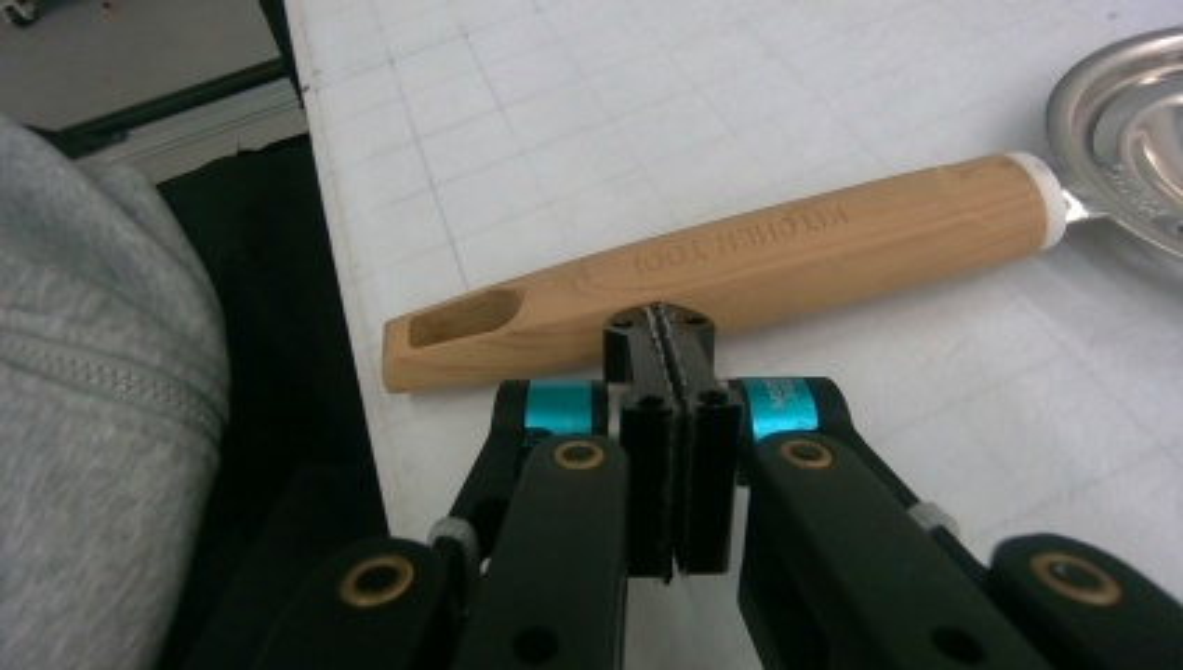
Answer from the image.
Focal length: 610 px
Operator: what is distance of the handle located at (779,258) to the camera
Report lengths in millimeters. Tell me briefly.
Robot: The camera is separated from the handle located at (779,258) by 101 mm.
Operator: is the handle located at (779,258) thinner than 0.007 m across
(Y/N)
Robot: N.
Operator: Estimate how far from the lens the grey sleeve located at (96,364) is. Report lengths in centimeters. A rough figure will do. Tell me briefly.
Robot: From the viewpoint of this photo, the grey sleeve located at (96,364) is 18 cm away.
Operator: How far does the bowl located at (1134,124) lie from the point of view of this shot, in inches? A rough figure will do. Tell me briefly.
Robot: Relative to the camera, the bowl located at (1134,124) sits at a depth of 5 in.
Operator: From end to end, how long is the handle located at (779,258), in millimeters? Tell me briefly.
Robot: Lengthwise, the handle located at (779,258) comes in at around 129 mm.
